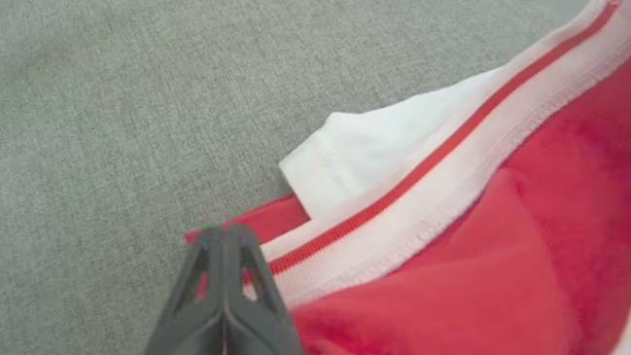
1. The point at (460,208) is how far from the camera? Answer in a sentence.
The point at (460,208) sits about 13.8 centimeters away.
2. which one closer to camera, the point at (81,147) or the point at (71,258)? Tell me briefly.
The point at (71,258), it seems.
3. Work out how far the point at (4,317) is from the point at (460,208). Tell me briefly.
Estimated: 13.6 centimeters.
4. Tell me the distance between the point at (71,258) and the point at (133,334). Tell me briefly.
Just about 3.4 centimeters.
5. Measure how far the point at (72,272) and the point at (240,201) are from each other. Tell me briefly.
Straight line: 5.8 centimeters.
